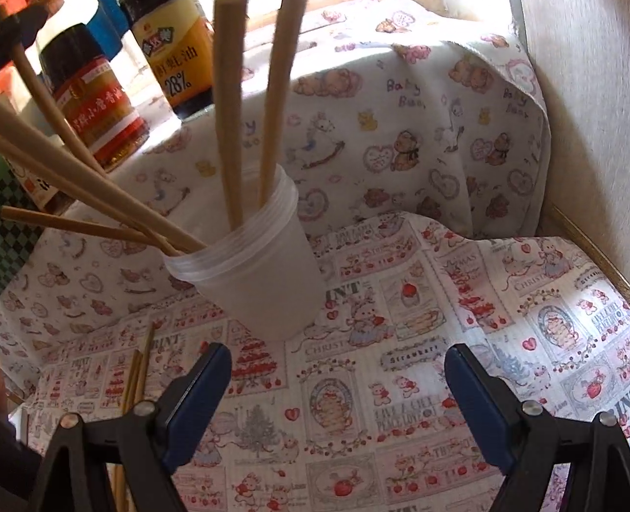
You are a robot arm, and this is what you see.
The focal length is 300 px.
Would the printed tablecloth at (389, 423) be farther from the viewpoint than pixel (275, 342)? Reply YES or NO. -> NO
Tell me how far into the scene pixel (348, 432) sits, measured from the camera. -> Roughly 15.3 centimetres
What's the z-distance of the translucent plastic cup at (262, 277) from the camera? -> Roughly 17.1 centimetres
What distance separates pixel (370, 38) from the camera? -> Roughly 19.9 centimetres
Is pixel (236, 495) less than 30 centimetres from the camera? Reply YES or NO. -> YES
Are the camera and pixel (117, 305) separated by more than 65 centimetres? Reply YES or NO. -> NO
